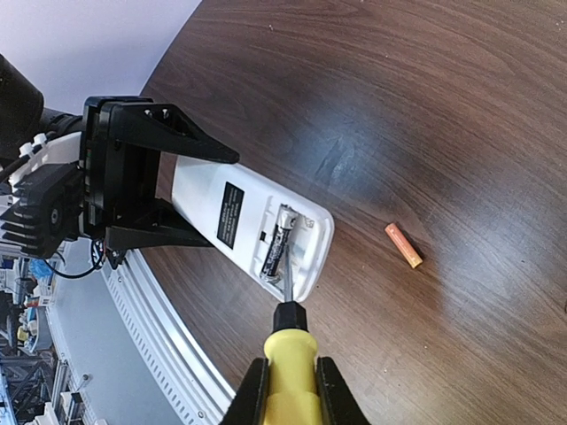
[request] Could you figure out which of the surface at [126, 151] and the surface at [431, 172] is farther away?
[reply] the surface at [431, 172]
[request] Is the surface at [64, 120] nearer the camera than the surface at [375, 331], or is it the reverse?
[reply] the surface at [64, 120]
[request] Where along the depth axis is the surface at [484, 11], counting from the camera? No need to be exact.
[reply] 23 cm
